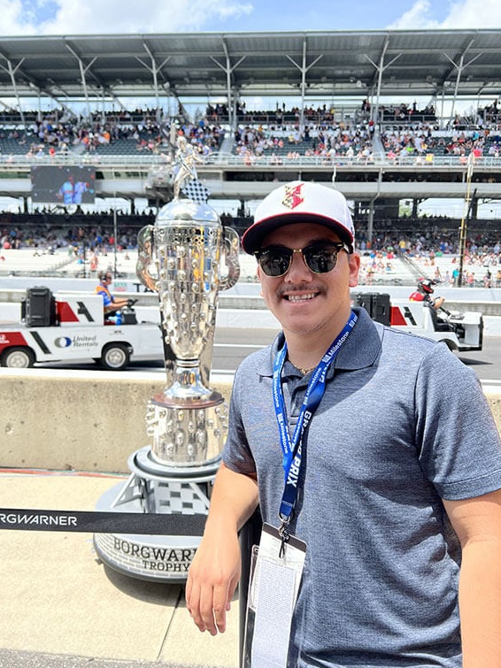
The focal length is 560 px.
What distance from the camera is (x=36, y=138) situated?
141ft

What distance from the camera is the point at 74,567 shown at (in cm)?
348

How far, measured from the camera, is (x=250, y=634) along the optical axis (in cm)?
145

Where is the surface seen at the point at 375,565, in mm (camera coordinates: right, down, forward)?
(280, 518, 1263)

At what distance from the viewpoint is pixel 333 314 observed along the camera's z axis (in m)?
1.42

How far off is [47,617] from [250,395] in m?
2.29

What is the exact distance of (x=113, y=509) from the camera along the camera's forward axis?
11.2ft

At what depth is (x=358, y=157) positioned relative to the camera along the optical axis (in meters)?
36.0

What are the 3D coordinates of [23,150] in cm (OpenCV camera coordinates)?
(-1674, -1351, 4130)

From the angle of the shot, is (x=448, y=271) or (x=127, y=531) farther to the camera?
(x=448, y=271)

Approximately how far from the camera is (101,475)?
15.9 ft

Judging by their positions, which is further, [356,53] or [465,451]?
[356,53]

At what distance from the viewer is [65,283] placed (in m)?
22.0

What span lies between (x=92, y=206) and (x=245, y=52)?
593 inches

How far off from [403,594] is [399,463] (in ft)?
0.97

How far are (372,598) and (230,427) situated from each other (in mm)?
585

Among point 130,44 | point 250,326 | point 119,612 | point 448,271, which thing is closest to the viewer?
point 119,612

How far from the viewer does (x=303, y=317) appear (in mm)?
1420

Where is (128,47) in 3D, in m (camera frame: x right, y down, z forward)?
(-8.04, -18.95, 37.04)

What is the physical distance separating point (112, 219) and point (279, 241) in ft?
130

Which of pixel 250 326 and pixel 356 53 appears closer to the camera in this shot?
pixel 250 326

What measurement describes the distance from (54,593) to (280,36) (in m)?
37.9

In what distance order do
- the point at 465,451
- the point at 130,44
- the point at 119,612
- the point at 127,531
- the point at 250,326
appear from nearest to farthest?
the point at 465,451
the point at 127,531
the point at 119,612
the point at 250,326
the point at 130,44
